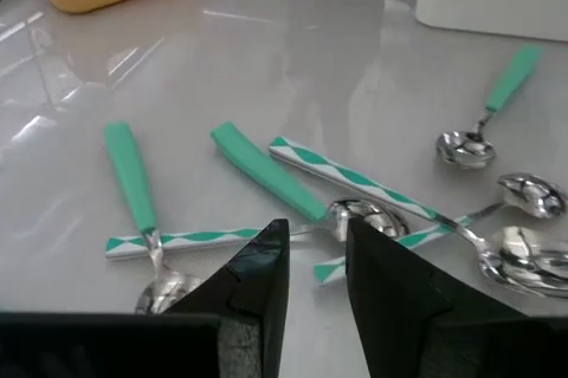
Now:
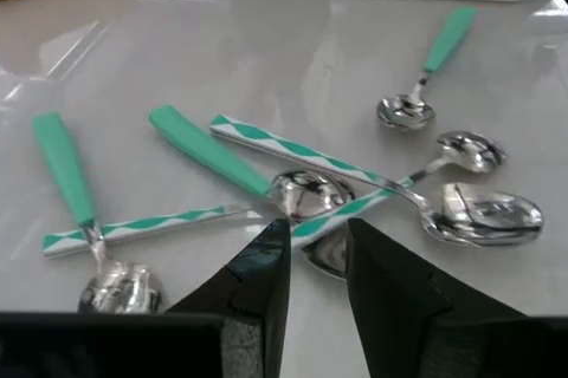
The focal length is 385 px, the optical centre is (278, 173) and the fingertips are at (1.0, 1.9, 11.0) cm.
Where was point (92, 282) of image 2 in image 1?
[150, 288]
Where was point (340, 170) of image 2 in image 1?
[396, 202]
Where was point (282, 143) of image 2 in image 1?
[339, 171]
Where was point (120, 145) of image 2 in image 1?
[181, 158]
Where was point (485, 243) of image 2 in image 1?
[551, 294]
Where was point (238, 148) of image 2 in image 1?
[296, 171]
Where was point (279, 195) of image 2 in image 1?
[334, 222]
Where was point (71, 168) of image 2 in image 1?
[135, 176]
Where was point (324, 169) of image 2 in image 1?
[380, 200]
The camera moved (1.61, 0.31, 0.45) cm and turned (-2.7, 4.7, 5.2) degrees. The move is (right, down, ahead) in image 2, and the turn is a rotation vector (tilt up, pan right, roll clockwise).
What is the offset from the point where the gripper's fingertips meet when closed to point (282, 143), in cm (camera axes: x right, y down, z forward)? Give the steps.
In image 1: (339, 171)
Lens distortion: small
With the camera's turn undone = (339, 171) rotated by (2.7, -4.7, -5.2) degrees = (306, 149)
Parallax in x = 306 - 282 = 24 px
Pixels from centre = 306 - 278 = 28 px
Depth = (focal length * move right - pixels from centre * move ahead) / parallax = (385 * 1.61 - 28 * 0.45) / 24 = (619.85 - 12.6) / 24 = 607.25 / 24 = 25.3 cm
Right of the camera = (x - centre x) * depth / focal length = (282 - 278) * 25.3 / 385 = 0.3 cm
Down from the camera = (y - centre y) * depth / focal length = (143 - 173) * 25.3 / 385 = -2.0 cm
From the fingertips = (right, down, depth) - fingertips = (0.3, -2.0, 25.3) - (1.0, 1.9, 11.0) = (-0.7, -3.9, 14.3) cm
Is that point where the fingertips would close? no
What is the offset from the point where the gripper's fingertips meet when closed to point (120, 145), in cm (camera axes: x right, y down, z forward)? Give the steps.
In image 1: (181, 158)
Lens distortion: small
With the camera's turn undone = (181, 158) rotated by (2.7, -4.7, -5.2) degrees = (145, 150)
Parallax in x = 145 - 120 = 25 px
Pixels from centre = 145 - 278 = -133 px
Depth = (focal length * move right - pixels from centre * move ahead) / parallax = (385 * 1.61 - (-133) * 0.45) / 25 = (619.85 - (-59.85)) / 25 = 679.7 / 25 = 27.2 cm
Right of the camera = (x - centre x) * depth / focal length = (120 - 278) * 27.2 / 385 = -11.2 cm
Down from the camera = (y - centre y) * depth / focal length = (145 - 173) * 27.2 / 385 = -2.0 cm
From the fingertips = (right, down, depth) - fingertips = (-11.2, -2.0, 27.2) - (1.0, 1.9, 11.0) = (-12.2, -3.9, 16.2) cm
Is that point where the fingertips would close? no
